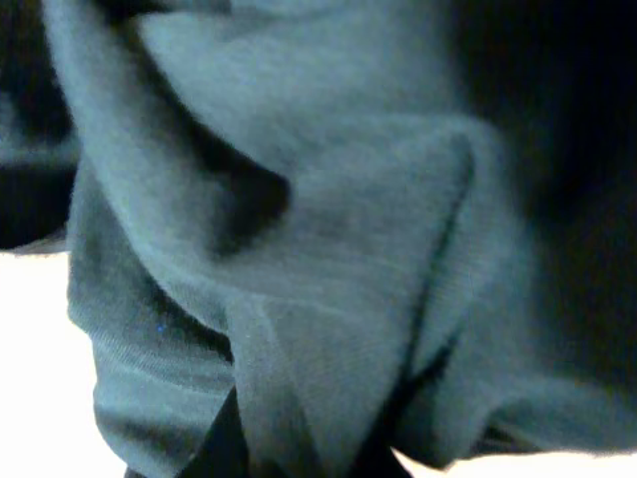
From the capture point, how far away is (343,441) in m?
0.06

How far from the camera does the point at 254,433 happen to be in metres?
0.06

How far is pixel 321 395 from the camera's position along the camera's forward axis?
0.233ft

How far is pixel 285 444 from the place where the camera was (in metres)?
0.07

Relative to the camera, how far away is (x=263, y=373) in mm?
74
